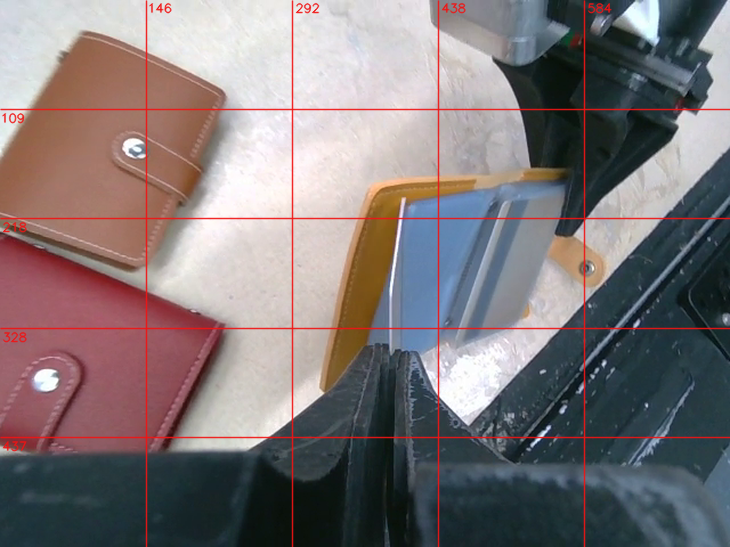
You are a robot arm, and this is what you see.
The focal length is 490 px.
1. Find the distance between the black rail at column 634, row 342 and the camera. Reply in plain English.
Close to 32.9 centimetres.
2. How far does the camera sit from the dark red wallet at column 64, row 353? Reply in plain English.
Roughly 22.2 centimetres.
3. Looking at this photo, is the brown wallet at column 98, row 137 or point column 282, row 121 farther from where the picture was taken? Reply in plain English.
That's point column 282, row 121.
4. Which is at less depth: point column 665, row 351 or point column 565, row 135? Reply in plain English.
Point column 565, row 135 is closest.
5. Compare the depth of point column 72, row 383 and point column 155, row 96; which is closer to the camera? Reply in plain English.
Point column 72, row 383 is nearer.
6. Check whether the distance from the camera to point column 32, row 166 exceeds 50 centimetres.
No
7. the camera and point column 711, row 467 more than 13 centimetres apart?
Yes
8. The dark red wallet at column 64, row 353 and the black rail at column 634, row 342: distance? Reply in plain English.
I'd say 33.5 centimetres.
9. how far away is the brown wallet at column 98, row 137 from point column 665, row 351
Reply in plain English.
Roughly 37.4 centimetres in a straight line.
